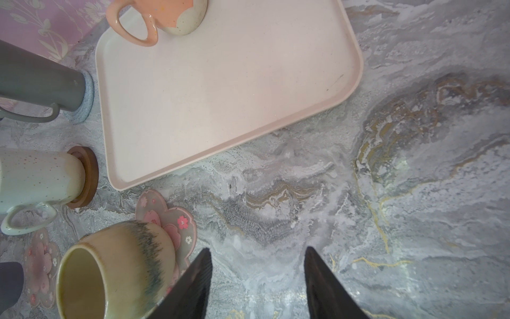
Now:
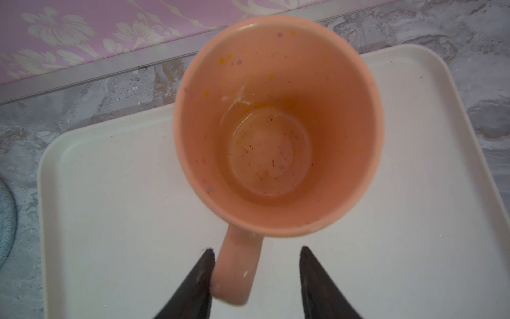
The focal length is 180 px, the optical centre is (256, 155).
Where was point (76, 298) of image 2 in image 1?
[114, 113]
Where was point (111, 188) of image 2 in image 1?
[123, 58]
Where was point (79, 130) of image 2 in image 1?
[108, 32]
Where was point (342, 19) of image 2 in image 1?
out of view
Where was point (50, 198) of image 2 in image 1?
[101, 70]
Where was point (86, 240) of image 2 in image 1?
[115, 87]
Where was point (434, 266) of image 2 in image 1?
[285, 43]
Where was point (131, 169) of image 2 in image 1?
[129, 46]
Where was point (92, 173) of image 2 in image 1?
[116, 54]
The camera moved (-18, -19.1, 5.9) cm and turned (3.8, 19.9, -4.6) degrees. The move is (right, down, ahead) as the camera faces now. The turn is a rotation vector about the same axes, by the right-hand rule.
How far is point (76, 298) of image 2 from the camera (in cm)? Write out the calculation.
In image 1: (114, 113)
Lens distortion: small, but non-square pixels can throw off triangulation
Depth ≈ 15.6 cm
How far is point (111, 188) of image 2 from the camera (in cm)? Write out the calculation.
In image 1: (123, 58)
Lens distortion: small, but non-square pixels can throw off triangulation
Depth ≈ 16.8 cm
